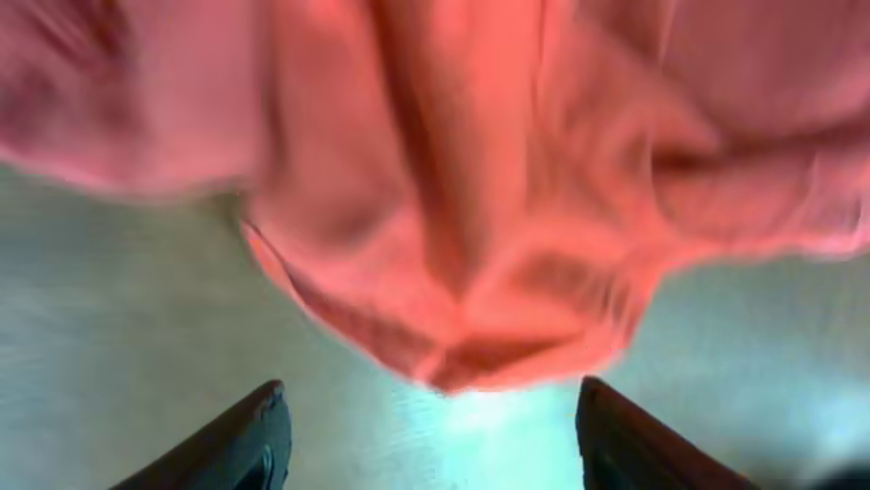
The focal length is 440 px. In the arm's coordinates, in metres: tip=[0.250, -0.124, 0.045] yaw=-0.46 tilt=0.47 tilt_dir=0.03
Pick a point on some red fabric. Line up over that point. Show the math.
Red fabric: pixel (496, 155)
Where the gripper would land: (361, 306)
Gap right in the picture ≈ 0.047 m
Gap up in the picture ≈ 0.049 m
Picture right, in the arm's axes = (cos(yaw), sin(yaw)) = (cos(-0.46), sin(-0.46)) = (0.896, -0.444)
Picture up, in the arm's axes = (-sin(yaw), cos(yaw)) = (0.444, 0.896)
Move = gap right × picture right + gap up × picture up = 0.047 × (0.896, -0.444) + 0.049 × (0.444, 0.896) = (0.064, 0.023) m
Goal = tip + move = (0.250, -0.124) + (0.064, 0.023) = (0.314, -0.101) m
Length of the move = √(0.064² + 0.023²) = 0.068 m
Lined up to begin with (within 0.02 m)? 0.068 ≥ 0.02, so no
